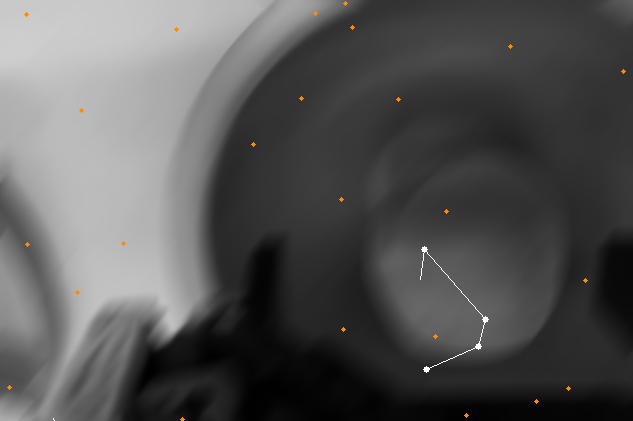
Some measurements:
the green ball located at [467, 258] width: 0.051 metres.
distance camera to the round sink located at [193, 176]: 0.162 metres.
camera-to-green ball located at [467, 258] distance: 0.145 metres.
